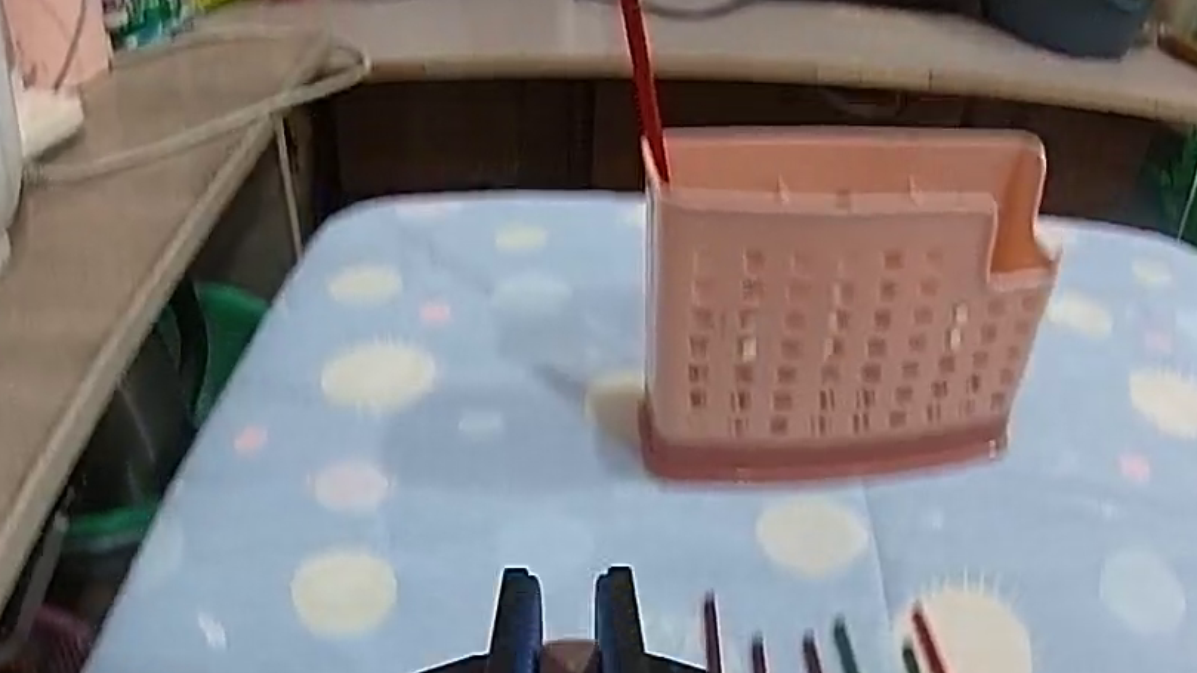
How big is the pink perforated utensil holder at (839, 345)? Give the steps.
True size ≈ 16.0 cm
Opposite edges: (849, 129), (849, 475)
Apparent size = 475 - 129 = 346 px
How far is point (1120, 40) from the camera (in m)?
0.87
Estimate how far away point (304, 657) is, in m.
0.34
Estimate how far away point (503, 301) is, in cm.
54.1
